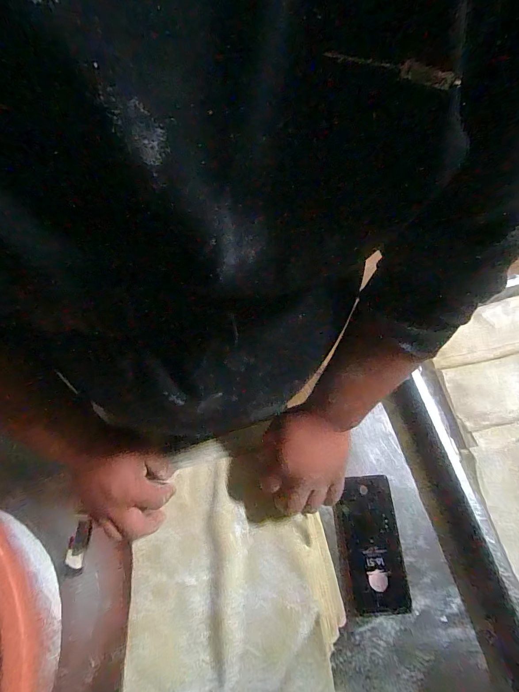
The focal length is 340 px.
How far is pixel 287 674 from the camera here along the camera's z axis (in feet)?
1.272

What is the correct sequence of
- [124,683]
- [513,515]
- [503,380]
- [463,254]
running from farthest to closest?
[503,380] → [513,515] → [124,683] → [463,254]

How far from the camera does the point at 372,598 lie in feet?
1.426

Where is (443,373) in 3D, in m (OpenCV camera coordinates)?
(0.279, 0.041, 0.521)

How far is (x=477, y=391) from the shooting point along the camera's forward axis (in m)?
0.502

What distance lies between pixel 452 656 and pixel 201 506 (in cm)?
35.6

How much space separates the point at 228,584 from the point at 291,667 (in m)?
0.108

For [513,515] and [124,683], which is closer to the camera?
[124,683]

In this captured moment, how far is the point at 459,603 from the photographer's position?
0.434 m

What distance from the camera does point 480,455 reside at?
48.3cm

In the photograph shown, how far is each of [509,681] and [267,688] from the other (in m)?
0.281

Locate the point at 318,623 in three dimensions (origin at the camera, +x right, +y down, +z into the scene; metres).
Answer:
(0.069, 0.327, 0.404)

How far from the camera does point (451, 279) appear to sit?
0.302m

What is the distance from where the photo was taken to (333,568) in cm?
45.3

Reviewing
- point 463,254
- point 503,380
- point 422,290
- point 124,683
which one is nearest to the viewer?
point 463,254

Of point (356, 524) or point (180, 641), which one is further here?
point (356, 524)

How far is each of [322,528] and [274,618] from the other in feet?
0.390

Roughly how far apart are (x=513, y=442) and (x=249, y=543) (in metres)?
0.395

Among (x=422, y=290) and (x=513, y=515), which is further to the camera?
(x=513, y=515)

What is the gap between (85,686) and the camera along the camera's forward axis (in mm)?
417

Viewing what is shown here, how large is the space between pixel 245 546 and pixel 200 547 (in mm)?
56

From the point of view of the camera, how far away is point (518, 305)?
0.548 metres

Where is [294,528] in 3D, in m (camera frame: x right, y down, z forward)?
(0.044, 0.233, 0.438)
